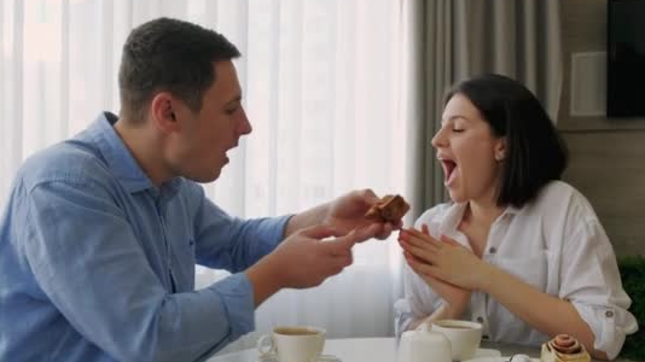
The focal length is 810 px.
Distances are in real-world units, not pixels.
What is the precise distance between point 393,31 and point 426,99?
31 cm

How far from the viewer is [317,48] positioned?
9.86 ft

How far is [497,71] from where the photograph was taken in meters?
3.44

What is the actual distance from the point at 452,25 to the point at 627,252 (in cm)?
124

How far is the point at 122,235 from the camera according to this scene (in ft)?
4.29

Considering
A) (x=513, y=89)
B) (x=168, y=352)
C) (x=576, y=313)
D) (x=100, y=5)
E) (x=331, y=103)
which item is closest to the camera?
(x=168, y=352)

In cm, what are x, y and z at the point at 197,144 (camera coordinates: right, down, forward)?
(-23, -7, 151)

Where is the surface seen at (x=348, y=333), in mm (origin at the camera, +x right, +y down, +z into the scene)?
(101, 594, 3142)

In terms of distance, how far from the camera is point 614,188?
3.54 meters

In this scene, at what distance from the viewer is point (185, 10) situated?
2.53 m

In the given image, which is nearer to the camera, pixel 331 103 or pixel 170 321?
pixel 170 321

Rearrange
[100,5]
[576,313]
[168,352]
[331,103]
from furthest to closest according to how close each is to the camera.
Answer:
[331,103] → [100,5] → [576,313] → [168,352]

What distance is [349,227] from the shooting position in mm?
1864

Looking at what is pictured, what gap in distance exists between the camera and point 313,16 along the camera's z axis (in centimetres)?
300

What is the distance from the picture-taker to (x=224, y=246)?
190 cm

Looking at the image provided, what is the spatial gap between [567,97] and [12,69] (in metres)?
2.44

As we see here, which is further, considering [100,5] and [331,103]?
[331,103]

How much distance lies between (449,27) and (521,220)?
5.28 feet

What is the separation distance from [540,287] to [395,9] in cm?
175

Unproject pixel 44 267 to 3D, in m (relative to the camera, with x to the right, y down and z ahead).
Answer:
(-0.44, 0.14, 1.27)

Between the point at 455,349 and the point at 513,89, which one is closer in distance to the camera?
the point at 455,349

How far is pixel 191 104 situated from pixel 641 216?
2.58 m

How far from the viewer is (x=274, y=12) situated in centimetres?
281
